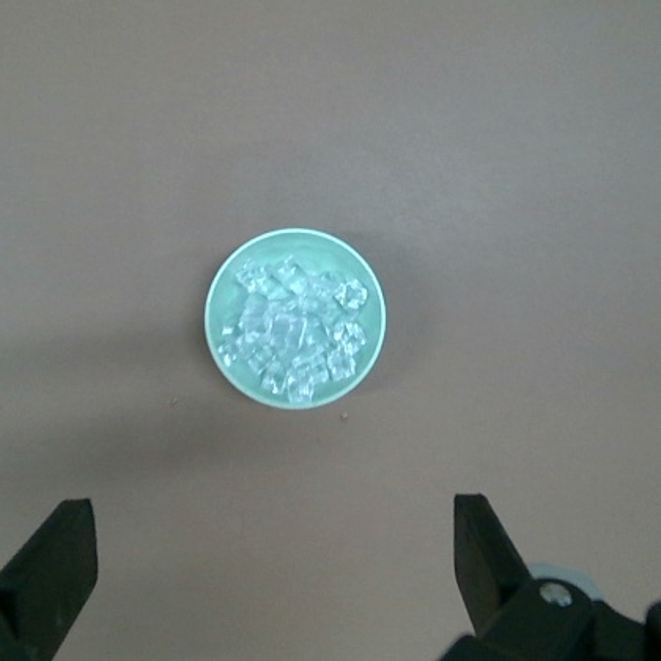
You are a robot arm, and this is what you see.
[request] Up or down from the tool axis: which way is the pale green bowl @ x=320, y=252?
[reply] In gripper coordinates, pointing straight at the pale green bowl @ x=320, y=252 requires the gripper to move up.
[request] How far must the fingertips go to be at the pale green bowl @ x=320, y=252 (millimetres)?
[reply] About 321 millimetres from the pale green bowl @ x=320, y=252.
